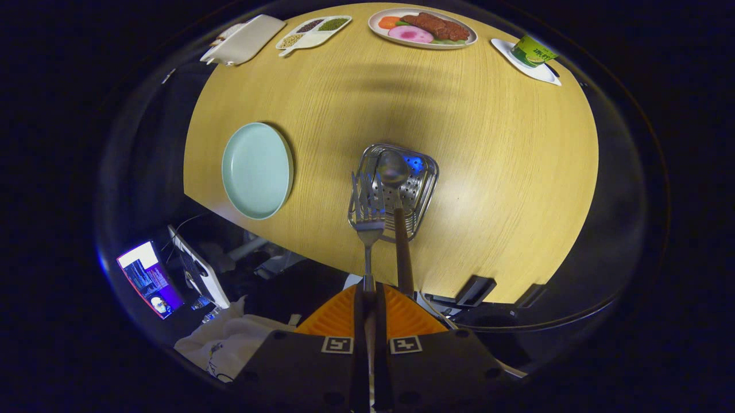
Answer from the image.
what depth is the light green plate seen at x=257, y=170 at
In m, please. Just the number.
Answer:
0.321
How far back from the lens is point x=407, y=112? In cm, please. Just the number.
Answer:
23.6
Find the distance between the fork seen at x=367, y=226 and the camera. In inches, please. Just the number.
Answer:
6.2
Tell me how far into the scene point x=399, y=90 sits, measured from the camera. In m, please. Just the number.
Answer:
0.226
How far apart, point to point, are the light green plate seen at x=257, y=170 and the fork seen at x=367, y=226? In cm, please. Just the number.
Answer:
30.1
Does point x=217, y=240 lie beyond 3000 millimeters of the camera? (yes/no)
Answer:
no
